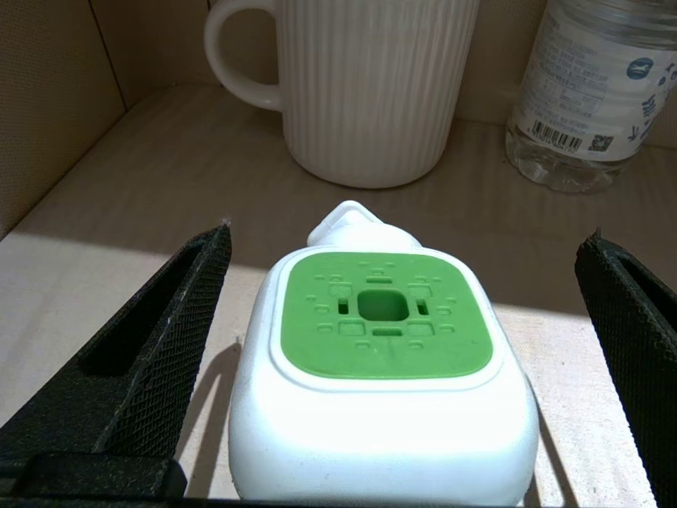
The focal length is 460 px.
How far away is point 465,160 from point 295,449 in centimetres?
22.3

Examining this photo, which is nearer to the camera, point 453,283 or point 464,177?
point 453,283

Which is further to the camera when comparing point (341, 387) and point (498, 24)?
point (498, 24)

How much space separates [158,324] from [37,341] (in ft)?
0.374

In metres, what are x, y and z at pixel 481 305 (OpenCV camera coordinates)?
(0.025, 0.009, 0.080)

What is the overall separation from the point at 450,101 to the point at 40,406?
0.204 m

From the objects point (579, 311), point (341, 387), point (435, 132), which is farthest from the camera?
point (435, 132)

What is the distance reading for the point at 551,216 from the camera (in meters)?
0.226

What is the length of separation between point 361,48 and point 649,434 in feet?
0.541

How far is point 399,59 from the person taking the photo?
0.618 ft

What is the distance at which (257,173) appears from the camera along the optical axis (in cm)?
23.9

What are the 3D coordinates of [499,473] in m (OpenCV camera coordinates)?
(0.022, 0.030, 0.060)

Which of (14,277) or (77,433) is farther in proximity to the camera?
(14,277)

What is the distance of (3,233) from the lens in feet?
0.674

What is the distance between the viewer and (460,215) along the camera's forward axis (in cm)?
22.4

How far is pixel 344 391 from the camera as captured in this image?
64mm

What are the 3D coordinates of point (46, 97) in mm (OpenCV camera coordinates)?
(-133, -71, 217)

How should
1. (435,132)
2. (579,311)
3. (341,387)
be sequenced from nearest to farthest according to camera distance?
(341,387) → (579,311) → (435,132)

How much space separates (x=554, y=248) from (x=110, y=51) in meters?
0.253

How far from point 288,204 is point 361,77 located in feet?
0.222

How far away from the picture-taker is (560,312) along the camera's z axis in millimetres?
184

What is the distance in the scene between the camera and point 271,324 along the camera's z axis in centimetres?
7.6

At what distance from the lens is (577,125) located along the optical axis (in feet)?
0.683
